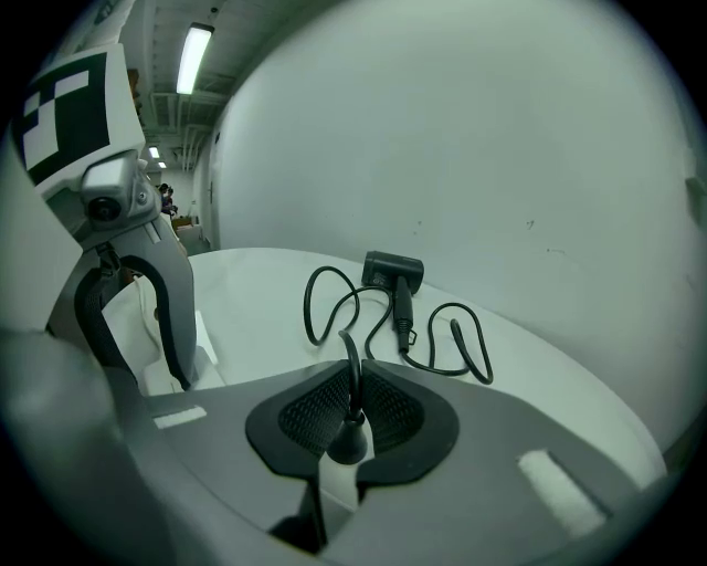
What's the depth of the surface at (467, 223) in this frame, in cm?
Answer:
32.4 centimeters
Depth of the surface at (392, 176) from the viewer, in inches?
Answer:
15.5 inches
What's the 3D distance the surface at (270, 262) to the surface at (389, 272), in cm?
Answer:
29.6 centimeters
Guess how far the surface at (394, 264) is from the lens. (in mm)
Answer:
320 millimeters
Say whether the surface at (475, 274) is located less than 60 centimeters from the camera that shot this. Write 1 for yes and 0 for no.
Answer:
1
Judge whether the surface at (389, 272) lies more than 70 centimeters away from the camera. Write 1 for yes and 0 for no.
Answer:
0
